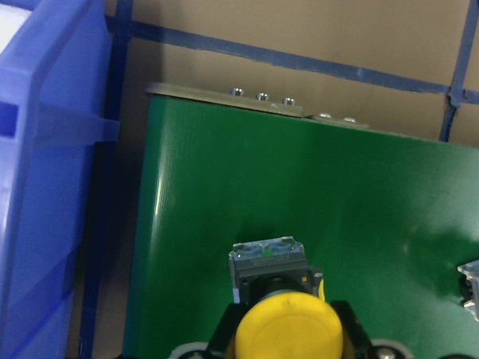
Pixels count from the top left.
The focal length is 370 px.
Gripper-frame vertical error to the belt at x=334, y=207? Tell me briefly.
Move 4.4 cm up.
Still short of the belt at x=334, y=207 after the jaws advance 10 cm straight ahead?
No
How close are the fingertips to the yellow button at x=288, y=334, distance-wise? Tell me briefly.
About 4.1 cm from the yellow button at x=288, y=334.
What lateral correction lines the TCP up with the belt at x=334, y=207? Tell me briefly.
3.0 cm right, roughly.
